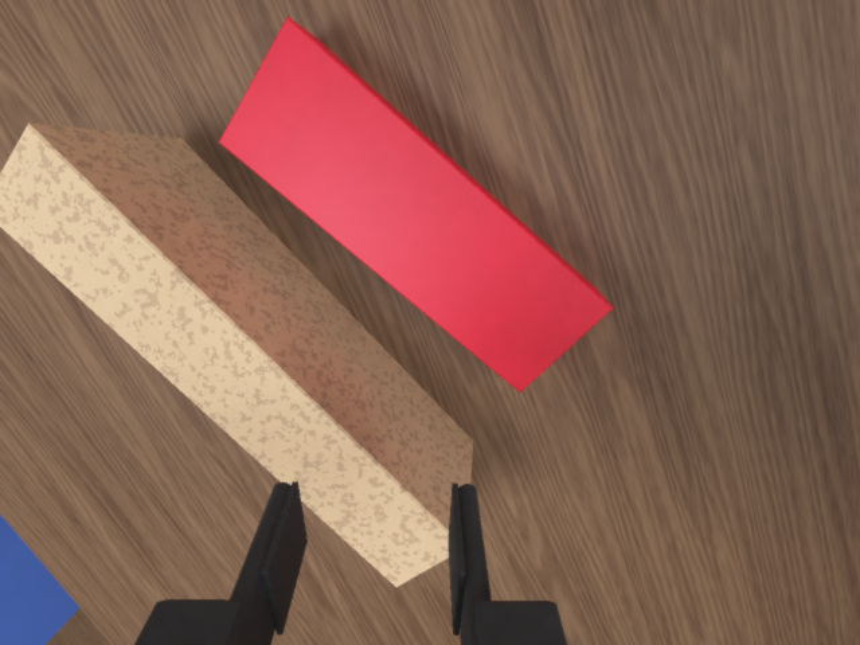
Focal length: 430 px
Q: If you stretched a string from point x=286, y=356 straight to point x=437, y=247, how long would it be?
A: approximately 7.5 centimeters
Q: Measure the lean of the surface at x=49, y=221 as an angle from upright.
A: approximately 90°
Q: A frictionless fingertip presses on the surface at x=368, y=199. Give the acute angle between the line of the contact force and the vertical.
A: approximately 0°
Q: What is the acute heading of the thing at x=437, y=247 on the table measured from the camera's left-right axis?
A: approximately 40°
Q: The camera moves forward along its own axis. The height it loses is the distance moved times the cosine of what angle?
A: approximately 21°
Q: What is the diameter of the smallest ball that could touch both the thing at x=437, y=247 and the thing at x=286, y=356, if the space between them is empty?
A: approximately 2.5 centimeters
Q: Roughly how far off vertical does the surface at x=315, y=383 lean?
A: approximately 0°
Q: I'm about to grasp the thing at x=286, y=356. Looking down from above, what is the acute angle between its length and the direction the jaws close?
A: approximately 46°
